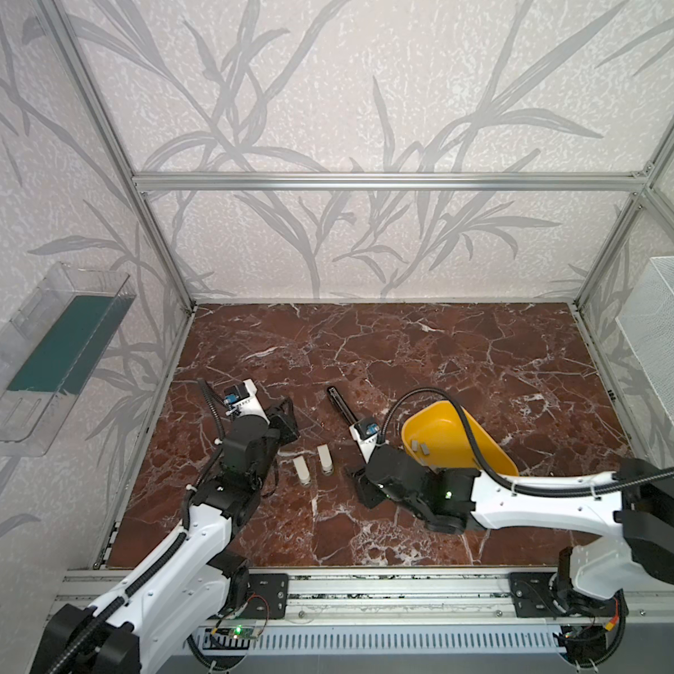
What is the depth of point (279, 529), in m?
0.836
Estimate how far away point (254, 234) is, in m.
1.101
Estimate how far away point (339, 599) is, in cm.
76.3
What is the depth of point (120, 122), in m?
0.871
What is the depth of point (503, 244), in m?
1.135
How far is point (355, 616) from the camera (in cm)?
74.5
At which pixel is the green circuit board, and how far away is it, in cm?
(249, 634), 71.4 cm
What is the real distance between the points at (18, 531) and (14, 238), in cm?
47.9
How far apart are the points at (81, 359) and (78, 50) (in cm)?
58.3
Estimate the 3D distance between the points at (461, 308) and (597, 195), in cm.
44.3
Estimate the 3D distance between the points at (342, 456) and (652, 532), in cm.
61.8
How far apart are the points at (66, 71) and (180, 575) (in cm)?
88.7
